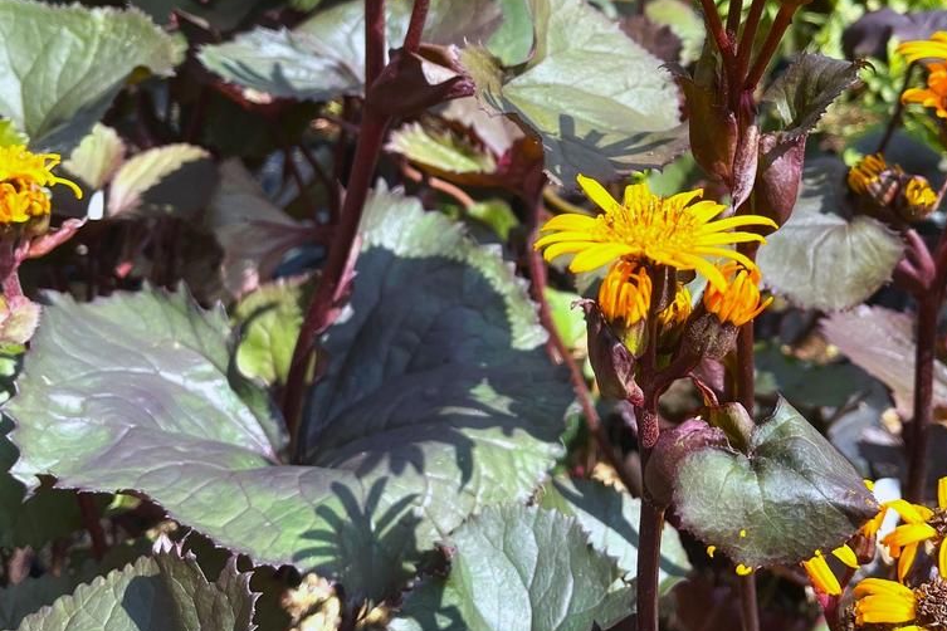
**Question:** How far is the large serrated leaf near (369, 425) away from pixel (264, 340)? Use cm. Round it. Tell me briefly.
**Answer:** Approximately 9 cm.

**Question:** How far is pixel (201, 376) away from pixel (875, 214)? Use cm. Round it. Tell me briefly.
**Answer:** Approximately 28 cm.

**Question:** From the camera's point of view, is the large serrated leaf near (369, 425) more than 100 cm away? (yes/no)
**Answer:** no

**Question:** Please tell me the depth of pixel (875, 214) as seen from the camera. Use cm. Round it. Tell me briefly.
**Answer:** 63 cm from the camera.

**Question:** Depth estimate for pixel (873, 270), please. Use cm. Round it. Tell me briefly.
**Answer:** 60 cm.

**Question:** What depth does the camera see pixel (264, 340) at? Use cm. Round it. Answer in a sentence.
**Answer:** Its depth is about 69 cm.

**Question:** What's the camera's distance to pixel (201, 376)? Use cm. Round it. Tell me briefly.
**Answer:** About 61 cm from the camera.

